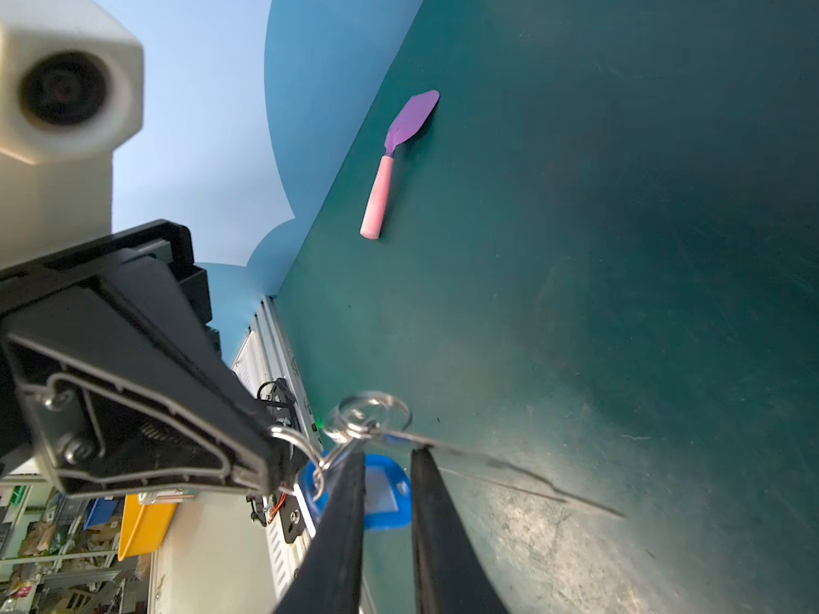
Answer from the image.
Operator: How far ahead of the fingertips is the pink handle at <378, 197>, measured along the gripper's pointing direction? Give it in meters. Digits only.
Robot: 0.396
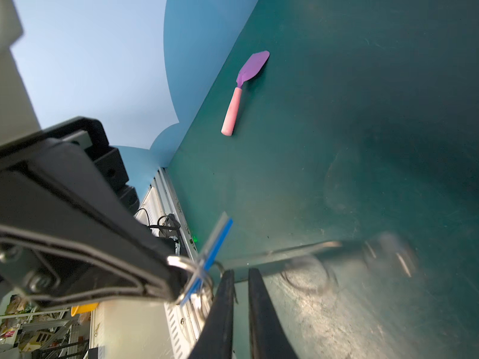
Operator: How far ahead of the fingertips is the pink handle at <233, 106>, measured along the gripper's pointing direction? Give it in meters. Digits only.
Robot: 0.396
